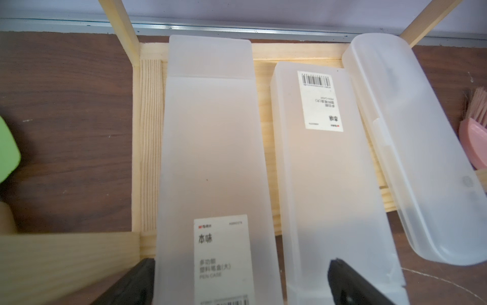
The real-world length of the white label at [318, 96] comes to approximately 5 centimetres.
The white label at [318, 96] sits 15 centimetres from the camera.
